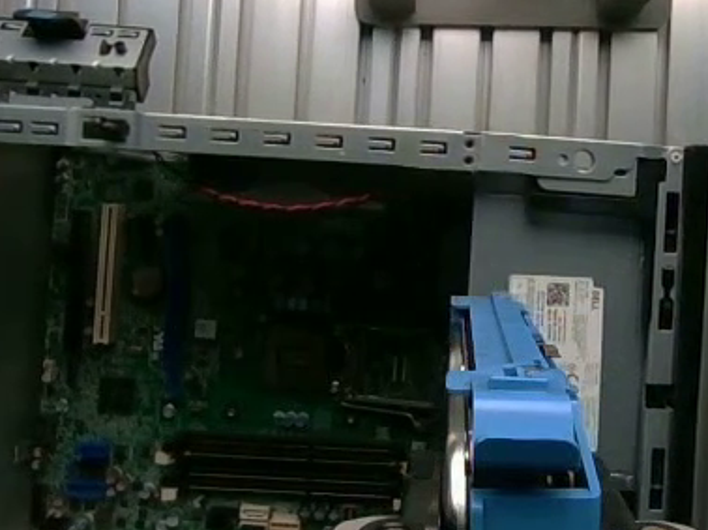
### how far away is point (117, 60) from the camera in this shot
Estimated at 36.0 cm.

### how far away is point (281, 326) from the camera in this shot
Estimated at 47.8 cm.

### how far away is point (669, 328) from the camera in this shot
Estimated at 31.3 cm.

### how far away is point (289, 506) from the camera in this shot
Estimated at 48.1 cm.

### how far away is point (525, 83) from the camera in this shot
Estimated at 47.4 cm.

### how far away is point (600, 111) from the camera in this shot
Estimated at 47.4 cm.

